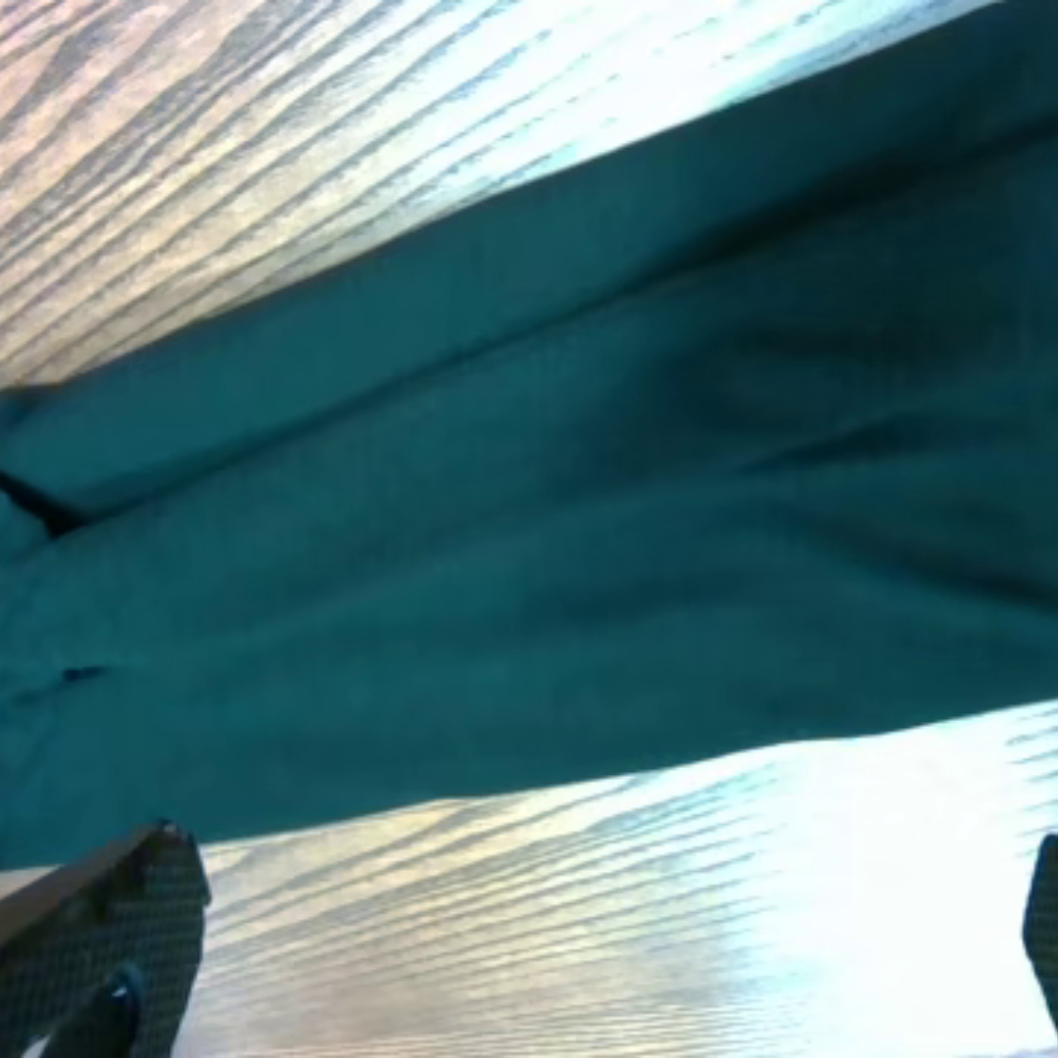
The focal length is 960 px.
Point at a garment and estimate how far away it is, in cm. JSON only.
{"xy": [777, 442], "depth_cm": 27.3}
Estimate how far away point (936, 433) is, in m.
0.27
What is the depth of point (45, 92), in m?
0.27
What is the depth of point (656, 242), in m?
0.26
